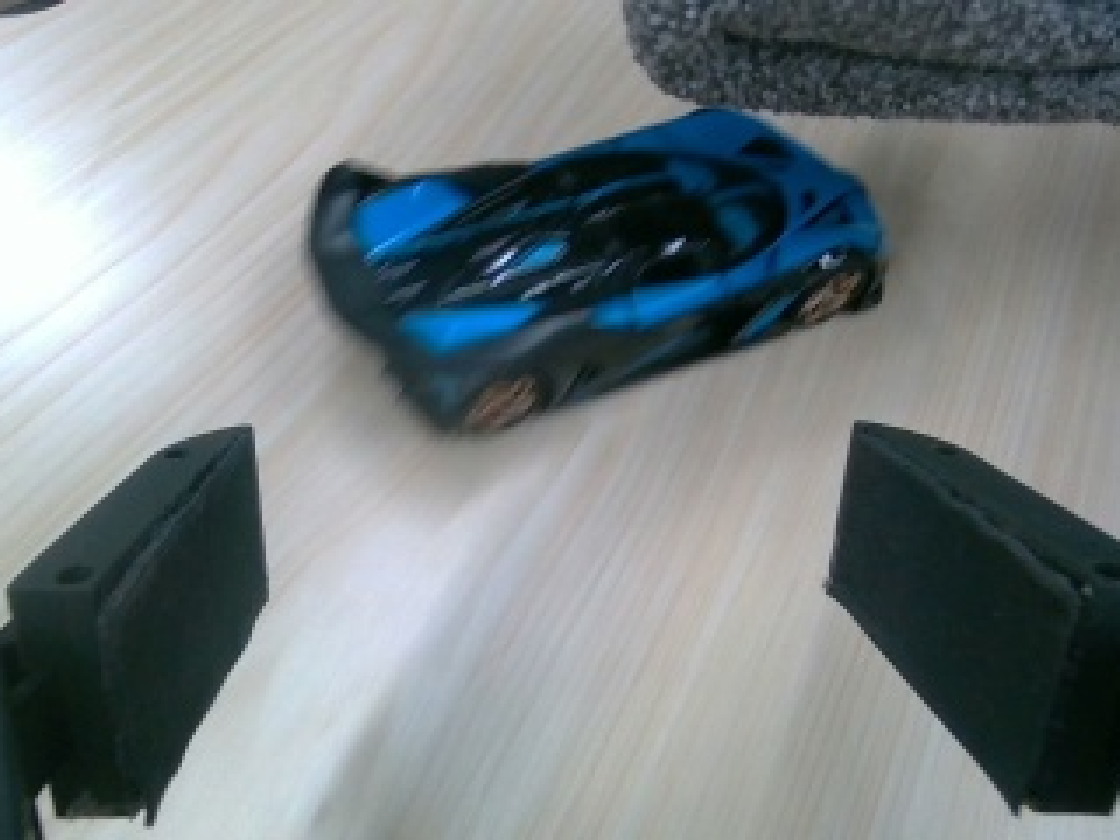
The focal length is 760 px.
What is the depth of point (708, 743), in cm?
14.4
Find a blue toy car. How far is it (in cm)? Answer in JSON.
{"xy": [600, 264], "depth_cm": 17.4}
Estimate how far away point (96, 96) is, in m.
0.255
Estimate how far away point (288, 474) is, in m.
0.175
